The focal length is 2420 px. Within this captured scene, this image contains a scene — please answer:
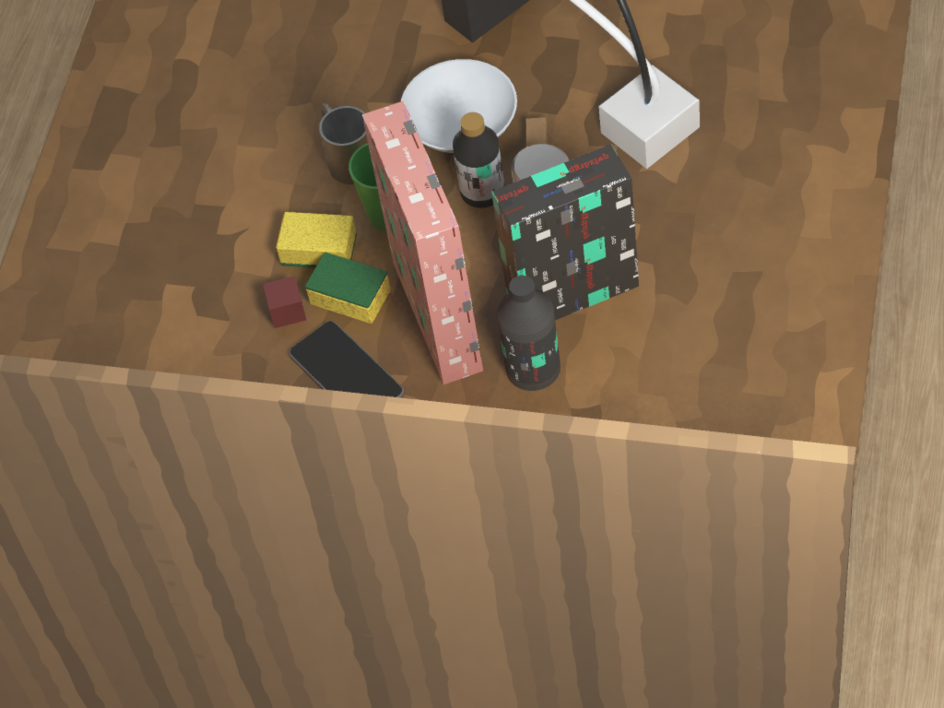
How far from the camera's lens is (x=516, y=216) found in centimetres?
287.1

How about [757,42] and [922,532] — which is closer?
[757,42]

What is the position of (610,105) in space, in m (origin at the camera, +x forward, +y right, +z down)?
(3.164, 0.181, -0.324)

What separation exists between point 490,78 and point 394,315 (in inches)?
15.08

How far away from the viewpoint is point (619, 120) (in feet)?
10.331

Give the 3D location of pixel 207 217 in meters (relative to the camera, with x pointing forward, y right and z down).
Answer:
(3.202, -0.349, -0.181)

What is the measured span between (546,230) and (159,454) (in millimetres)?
580

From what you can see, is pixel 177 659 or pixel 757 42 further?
pixel 757 42

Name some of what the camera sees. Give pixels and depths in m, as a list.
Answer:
- bottle [528,336]: 2.901 m
- box [424,241]: 2.775 m

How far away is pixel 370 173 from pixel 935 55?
161.1 cm

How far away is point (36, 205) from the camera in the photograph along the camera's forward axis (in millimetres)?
3241

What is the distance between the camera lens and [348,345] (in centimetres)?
305.6

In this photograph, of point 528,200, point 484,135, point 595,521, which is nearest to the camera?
point 595,521

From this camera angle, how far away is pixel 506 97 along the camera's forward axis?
10.614 feet

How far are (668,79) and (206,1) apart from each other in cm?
68.9

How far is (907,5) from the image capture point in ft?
10.784

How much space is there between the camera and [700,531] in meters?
2.515

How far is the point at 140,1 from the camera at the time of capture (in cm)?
342.8
